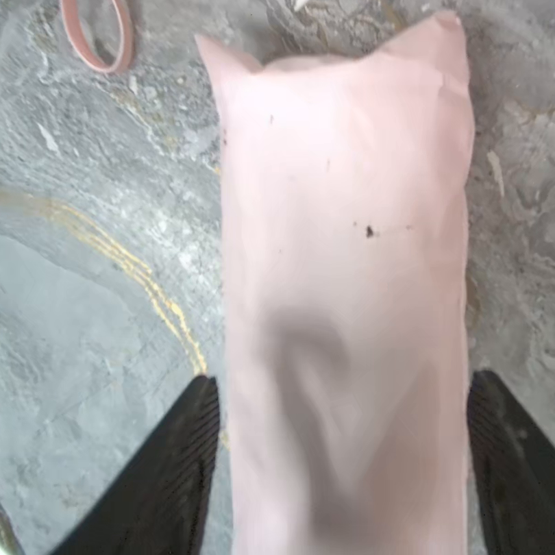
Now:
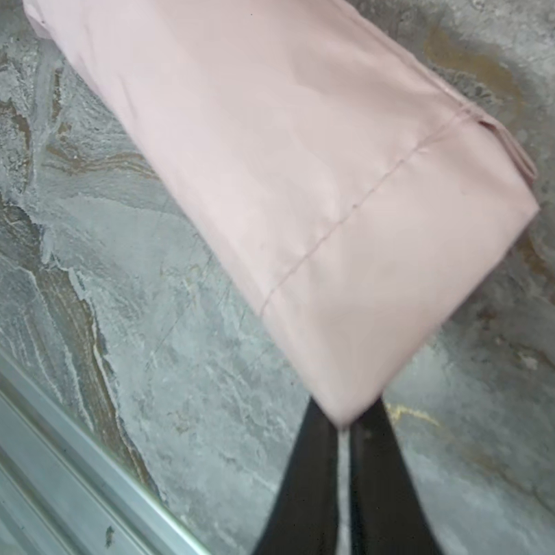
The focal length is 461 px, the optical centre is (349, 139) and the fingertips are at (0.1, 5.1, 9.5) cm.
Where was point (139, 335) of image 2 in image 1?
[34, 399]
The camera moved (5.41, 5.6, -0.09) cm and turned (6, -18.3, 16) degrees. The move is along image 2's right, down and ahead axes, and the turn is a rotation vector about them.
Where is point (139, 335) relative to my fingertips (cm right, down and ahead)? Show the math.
Same point in image 1: (34, 399)
Lens distortion: small
Without the rotation = (34, 399) rotated by (-6, 18.3, -16) degrees = (281, 483)
Parallax in y = 483 - 335 = 148 px
Pixels from centre = 483 - 139 = 344 px
Depth = (focal length × move down - pixels from centre × move ahead) / parallax = (461 × 5.6 - 344 × (-0.09)) / 148 = (2581.6 - (-30.96)) / 148 = 2612.56 / 148 = 17.7 cm
Right of the camera ≈ -8.0 cm
Down from the camera ≈ 7.0 cm
Offset = (right, down, depth) - fingertips = (-8.0, 7.0, 17.7) - (0.1, 5.1, 9.5) = (-8.1, 1.9, 8.2) cm
Between the fingers? no
